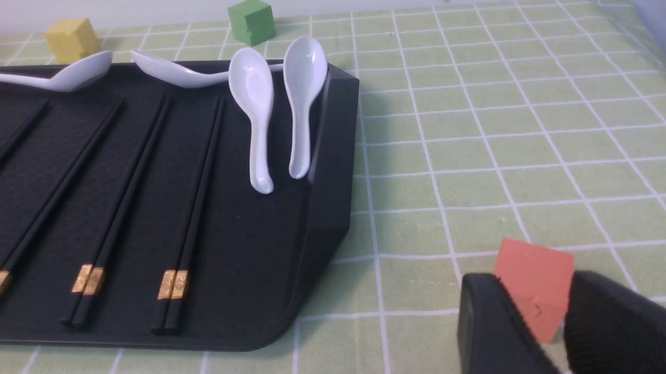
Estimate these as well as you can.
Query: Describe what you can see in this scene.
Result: A black tray holding white spoons and black chopsticks sits on a tiled surface. A few small coloured blocks lie around it, one of them next to the dark gripper fingers at the bottom edge.
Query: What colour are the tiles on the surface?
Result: Pale green, with whitish lines between them.
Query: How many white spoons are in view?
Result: There are four white spoons.
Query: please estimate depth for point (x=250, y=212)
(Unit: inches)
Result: 13.9
